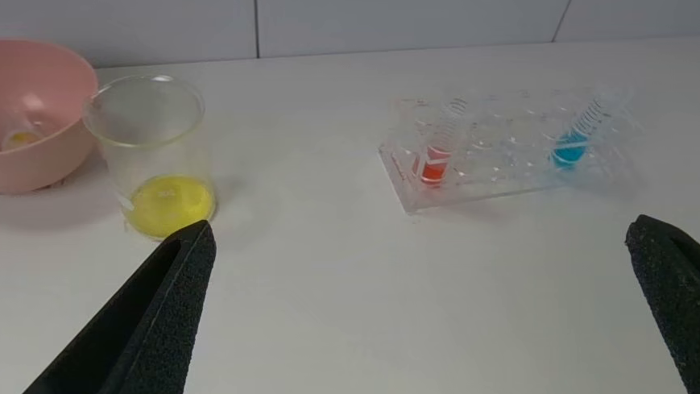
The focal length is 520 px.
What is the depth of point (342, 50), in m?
0.623
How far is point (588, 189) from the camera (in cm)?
53.9
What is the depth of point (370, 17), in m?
0.597
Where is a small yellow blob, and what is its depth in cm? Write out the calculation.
Position in the image: (171, 201)
Edges: (127, 221), (209, 186)
Span in pixels = sqrt((209 - 127)**2 + (221 - 186)**2) = 89 px
Physical span ~ 6.9 cm
Distance from the camera = focal length * physical span / span in pixels = 520 * 6.9 / 89 = 40.3 cm
